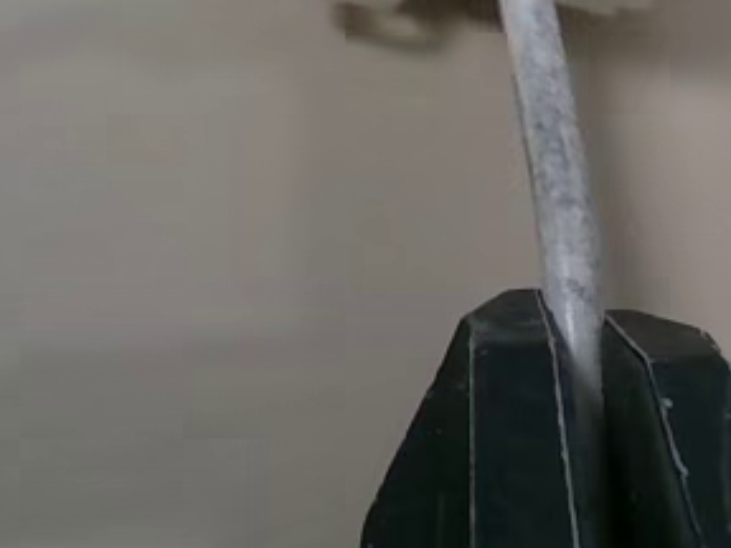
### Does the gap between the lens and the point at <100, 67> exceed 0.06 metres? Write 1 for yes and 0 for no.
1

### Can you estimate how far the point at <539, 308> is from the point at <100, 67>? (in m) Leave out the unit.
0.086

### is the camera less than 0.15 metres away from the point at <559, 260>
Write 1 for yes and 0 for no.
1

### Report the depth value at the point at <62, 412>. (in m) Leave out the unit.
0.121

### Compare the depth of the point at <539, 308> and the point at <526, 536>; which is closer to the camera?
point at <526, 536>

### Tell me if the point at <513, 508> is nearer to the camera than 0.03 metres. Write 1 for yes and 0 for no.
0

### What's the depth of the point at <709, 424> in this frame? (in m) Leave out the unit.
0.069

